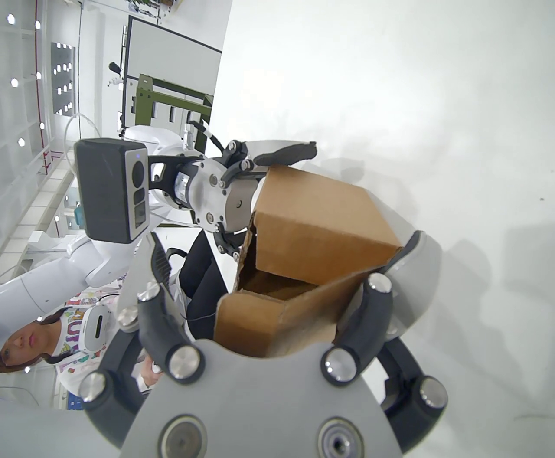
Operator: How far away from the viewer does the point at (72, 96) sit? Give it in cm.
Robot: 477.0 cm
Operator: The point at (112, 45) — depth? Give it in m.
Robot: 4.372 m
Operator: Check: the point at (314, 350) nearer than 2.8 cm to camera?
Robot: no
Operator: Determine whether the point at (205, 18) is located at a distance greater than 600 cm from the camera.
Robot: no
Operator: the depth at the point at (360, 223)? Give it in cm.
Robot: 11.0 cm
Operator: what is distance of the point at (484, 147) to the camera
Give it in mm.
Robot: 109 mm
